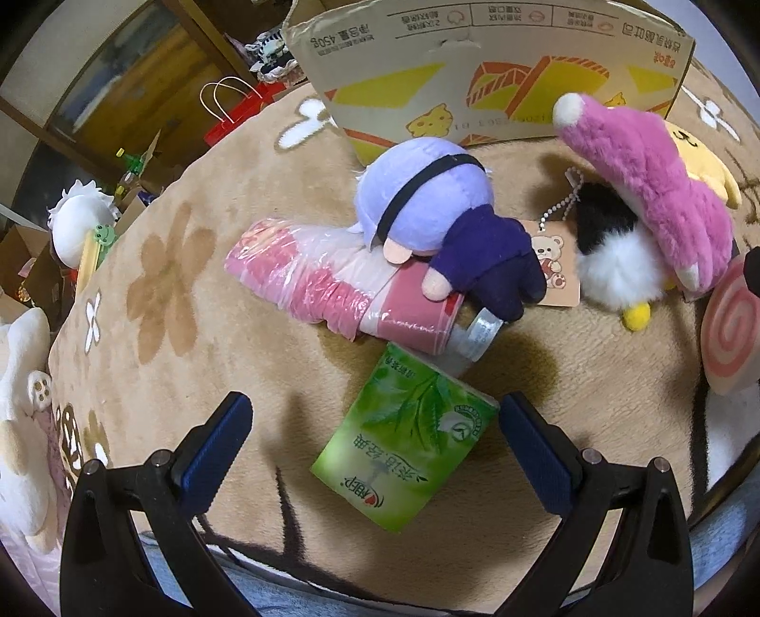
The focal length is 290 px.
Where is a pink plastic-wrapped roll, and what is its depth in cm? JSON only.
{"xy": [318, 273], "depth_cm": 13.8}
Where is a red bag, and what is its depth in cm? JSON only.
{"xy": [257, 99], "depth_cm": 54.8}
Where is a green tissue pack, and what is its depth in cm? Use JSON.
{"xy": [413, 423], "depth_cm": 10.5}
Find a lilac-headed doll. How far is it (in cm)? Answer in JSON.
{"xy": [423, 200], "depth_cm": 11.5}
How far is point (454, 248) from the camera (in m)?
0.116
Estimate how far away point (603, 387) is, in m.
0.109
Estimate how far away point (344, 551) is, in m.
0.126
